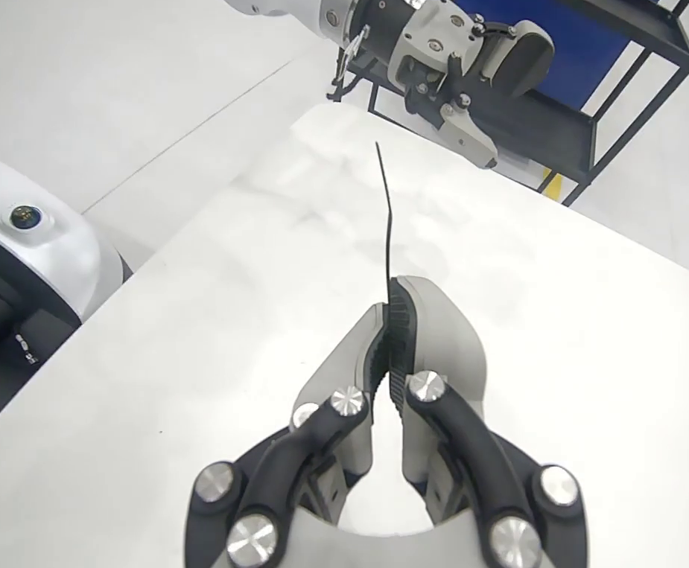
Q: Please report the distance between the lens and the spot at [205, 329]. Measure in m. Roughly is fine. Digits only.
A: 0.28
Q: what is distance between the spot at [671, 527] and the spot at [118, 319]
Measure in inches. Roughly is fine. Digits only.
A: 19
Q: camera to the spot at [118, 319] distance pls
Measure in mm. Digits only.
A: 276
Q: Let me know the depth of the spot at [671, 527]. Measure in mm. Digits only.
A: 247
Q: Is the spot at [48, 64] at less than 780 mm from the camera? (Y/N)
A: N
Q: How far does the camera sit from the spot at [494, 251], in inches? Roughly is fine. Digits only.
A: 15
